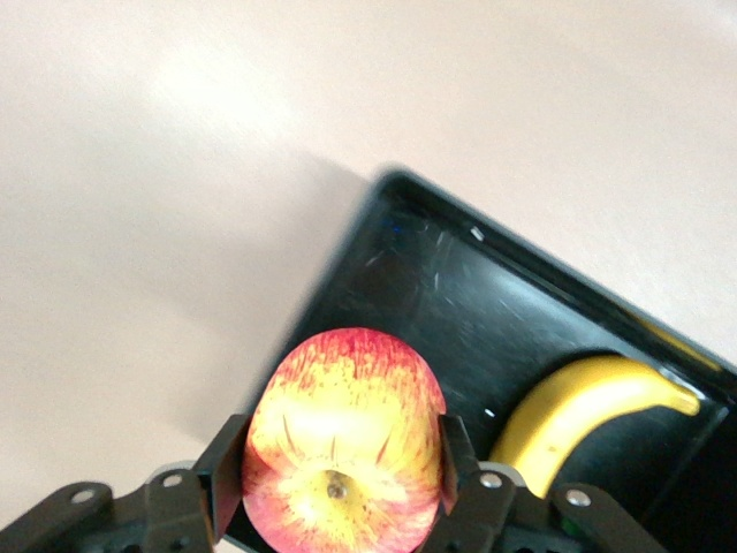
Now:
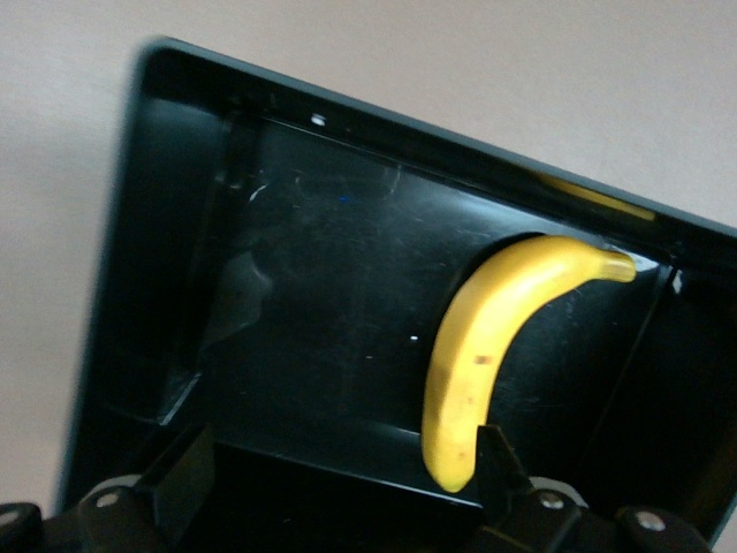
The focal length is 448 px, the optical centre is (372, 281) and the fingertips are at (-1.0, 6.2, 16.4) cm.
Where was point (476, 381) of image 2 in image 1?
[542, 466]
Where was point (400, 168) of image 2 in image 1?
[514, 273]
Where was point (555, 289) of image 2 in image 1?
[627, 406]
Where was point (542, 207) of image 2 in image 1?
[624, 331]
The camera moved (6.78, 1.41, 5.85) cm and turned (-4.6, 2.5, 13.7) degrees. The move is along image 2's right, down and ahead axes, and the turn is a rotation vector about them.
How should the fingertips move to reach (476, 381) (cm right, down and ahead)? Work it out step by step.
Match in image 1: (542, 466)
Lens distortion: small
Corrected for the turn = (542, 466) rotated by (4.6, -2.5, -13.7) degrees = (549, 382)
Parallax in x = 549 - 476 = 73 px
Pixels from centre = 549 - 372 = 177 px
Depth = (focal length * move right - pixels from centre * move ahead) / parallax = (448 * 6.78 - 177 * 5.85) / 73 = (3037.44 - 1035.45) / 73 = 2001.99 / 73 = 27.4 cm
Right of the camera = (x - centre x) * depth / focal length = (476 - 372) * 27.4 / 448 = 6.4 cm
Down from the camera = (y - centre y) * depth / focal length = (381 - 281) * 27.4 / 448 = 6.1 cm
From the fingertips = (right, down, depth) - fingertips = (6.4, 6.1, 27.4) - (-1.0, 6.2, 16.4) = (7.4, -0.1, 11.0) cm
Between the fingers? no
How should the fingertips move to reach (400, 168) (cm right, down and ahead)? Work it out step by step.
Match in image 1: (514, 273)
Lens distortion: small
Corrected for the turn = (514, 273) rotated by (4.6, -2.5, -13.7) degrees = (484, 207)
Parallax in x = 484 - 400 = 84 px
Pixels from centre = 484 - 372 = 112 px
Depth = (focal length * move right - pixels from centre * move ahead) / parallax = (448 * 6.78 - 112 * 5.85) / 84 = (3037.44 - 655.2) / 84 = 2382.24 / 84 = 28.4 cm
Right of the camera = (x - centre x) * depth / focal length = (400 - 372) * 28.4 / 448 = 1.8 cm
Down from the camera = (y - centre y) * depth / focal length = (168 - 281) * 28.4 / 448 = -7.2 cm
From the fingertips = (right, down, depth) - fingertips = (1.8, -7.2, 28.4) - (-1.0, 6.2, 16.4) = (2.8, -13.4, 12.0) cm
Between the fingers? no
